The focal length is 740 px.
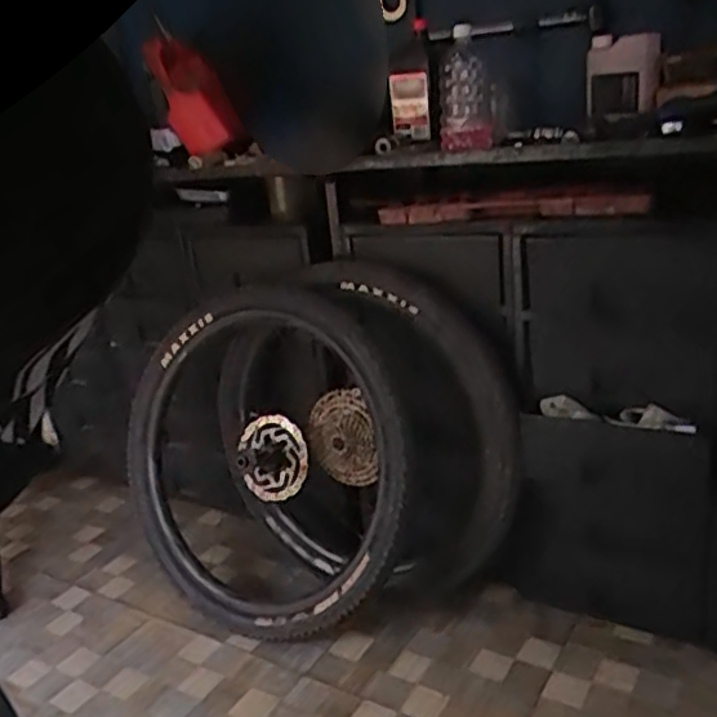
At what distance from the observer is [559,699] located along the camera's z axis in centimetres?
120.4

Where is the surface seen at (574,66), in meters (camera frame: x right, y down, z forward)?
(0.398, -0.538, 1.355)

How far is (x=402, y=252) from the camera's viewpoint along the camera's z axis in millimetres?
1319

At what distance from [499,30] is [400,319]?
0.586 meters

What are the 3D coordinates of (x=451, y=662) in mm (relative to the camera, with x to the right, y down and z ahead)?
(167, 543, 1316)

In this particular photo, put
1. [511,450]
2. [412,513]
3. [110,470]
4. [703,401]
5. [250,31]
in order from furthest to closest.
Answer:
[110,470] → [250,31] → [412,513] → [511,450] → [703,401]

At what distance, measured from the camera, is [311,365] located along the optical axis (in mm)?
1538

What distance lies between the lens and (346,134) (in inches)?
63.79

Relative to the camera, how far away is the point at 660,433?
1161mm

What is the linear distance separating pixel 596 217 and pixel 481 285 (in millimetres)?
231

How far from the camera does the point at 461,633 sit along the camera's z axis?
1367mm

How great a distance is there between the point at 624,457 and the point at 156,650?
0.961 m

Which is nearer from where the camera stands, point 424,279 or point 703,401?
point 703,401

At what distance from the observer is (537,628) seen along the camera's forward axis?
1371 mm

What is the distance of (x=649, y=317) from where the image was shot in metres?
1.076

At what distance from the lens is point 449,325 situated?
1.279 metres

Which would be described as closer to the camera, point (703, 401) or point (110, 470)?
point (703, 401)

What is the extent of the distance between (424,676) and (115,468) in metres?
1.151

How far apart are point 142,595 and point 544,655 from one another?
2.795 ft

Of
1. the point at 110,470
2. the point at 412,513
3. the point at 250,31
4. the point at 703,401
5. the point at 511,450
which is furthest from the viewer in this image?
the point at 110,470

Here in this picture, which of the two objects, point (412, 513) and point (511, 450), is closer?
point (511, 450)

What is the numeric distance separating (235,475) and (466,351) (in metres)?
0.584

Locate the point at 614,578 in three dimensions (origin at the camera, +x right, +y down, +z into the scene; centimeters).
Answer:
(46.1, 39.6, 132.5)
